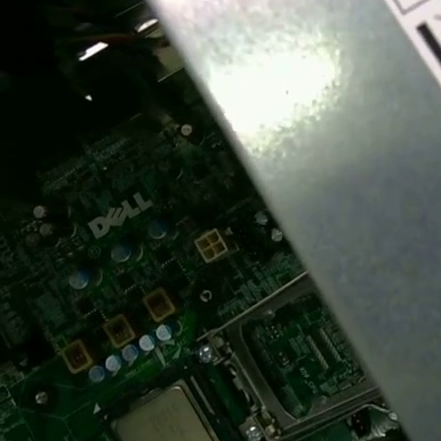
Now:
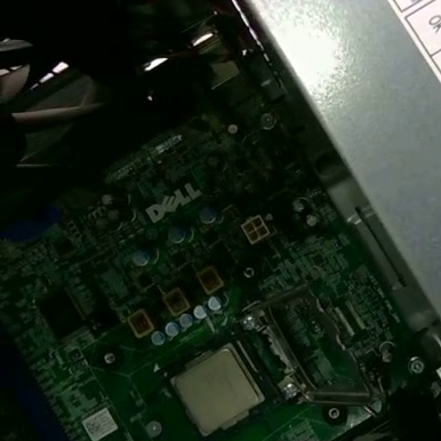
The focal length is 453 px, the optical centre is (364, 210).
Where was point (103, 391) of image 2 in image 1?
[32, 437]
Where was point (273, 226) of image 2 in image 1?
[234, 242]
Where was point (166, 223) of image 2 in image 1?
[110, 239]
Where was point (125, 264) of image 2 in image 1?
[63, 287]
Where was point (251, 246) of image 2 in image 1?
[207, 265]
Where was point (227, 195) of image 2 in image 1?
[182, 207]
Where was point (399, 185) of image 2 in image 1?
[313, 169]
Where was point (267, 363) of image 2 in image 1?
[227, 402]
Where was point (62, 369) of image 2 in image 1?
out of view
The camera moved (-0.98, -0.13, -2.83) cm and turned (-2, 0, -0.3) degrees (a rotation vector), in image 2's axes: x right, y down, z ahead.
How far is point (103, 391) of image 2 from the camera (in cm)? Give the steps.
Match in image 1: (32, 437)
Lens distortion: too large to triangulate
Estimated depth ≈ 20.7 cm
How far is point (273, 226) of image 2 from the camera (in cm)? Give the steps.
Match in image 1: (234, 242)
Lens distortion: small
Corrected for the turn = (234, 242) rotated by (2, 0, 0.3) degrees = (234, 225)
Parallax in x = 234 − 273 = -39 px
Pixels from centre = 234 − 364 = -130 px
Depth = (focal length × move right − pixels from centre × move ahead) ÷ parallax = (453 × (-0.98) − (-130) × (-2.83)) ÷ (-39) = (-443.94 − 367.9) ÷ (-39) = -811.84 ÷ (-39) = 20.8 cm
